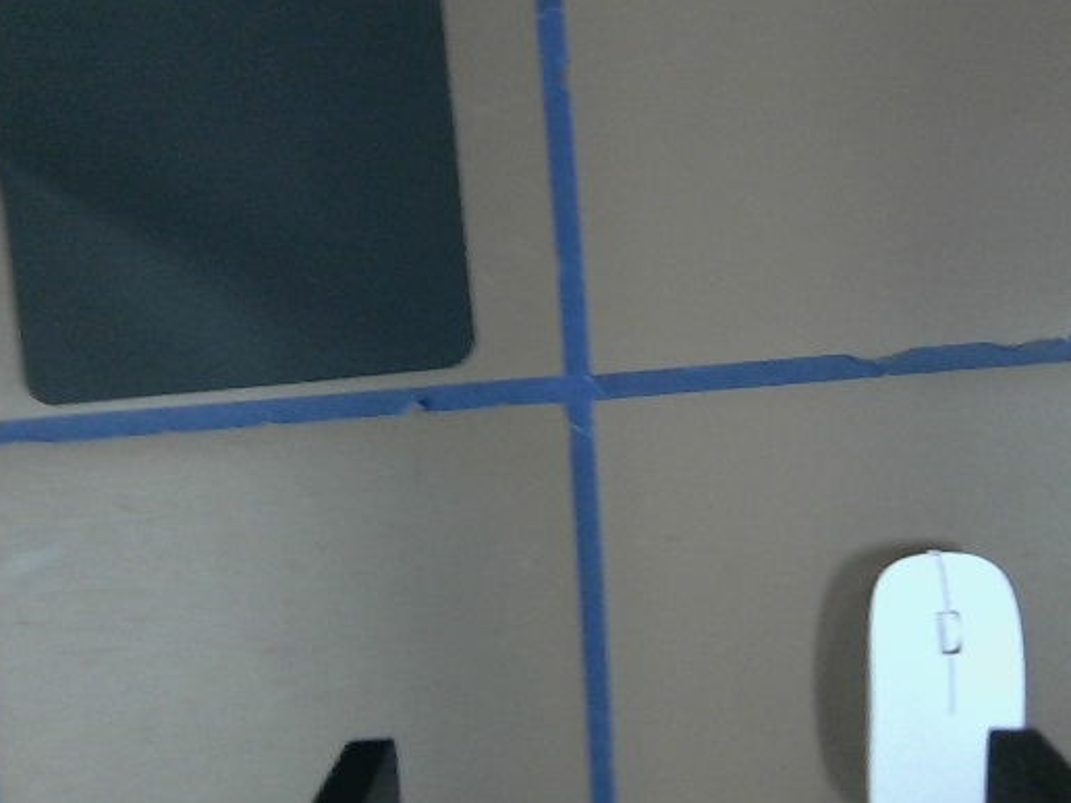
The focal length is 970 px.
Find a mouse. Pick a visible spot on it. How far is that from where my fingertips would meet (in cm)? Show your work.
Where the fingertips would meet: pixel (685, 756), depth ≈ 16.0 cm
Mouse: pixel (945, 615), depth ≈ 36.9 cm
Ahead = object depth − fingertip depth = 36.9 − 16.0 = 20.9 cm
Right of the fingertips ≈ 11.5 cm
Down from the fingertips ≈ 2.1 cm
Distance = √(ahead² + right² + down²) = √(20.9² + 11.5² + 2.1²) = 23.9 cm
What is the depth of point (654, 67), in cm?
35.0
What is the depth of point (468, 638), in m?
0.373
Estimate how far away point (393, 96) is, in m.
0.344
